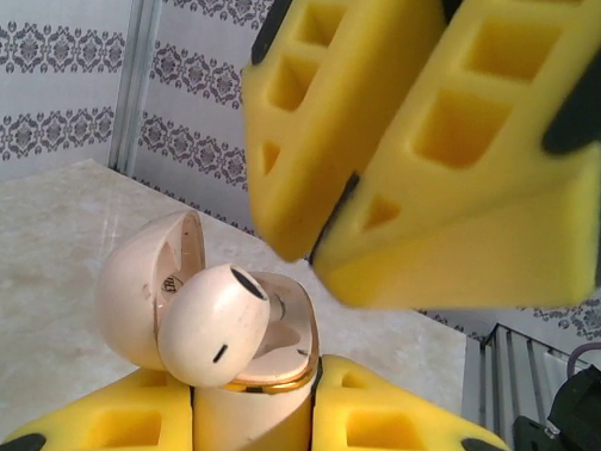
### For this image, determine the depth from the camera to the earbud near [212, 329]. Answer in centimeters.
Maybe 6.7 centimeters.

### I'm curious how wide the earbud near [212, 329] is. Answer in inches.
Somewhere near 0.6 inches.

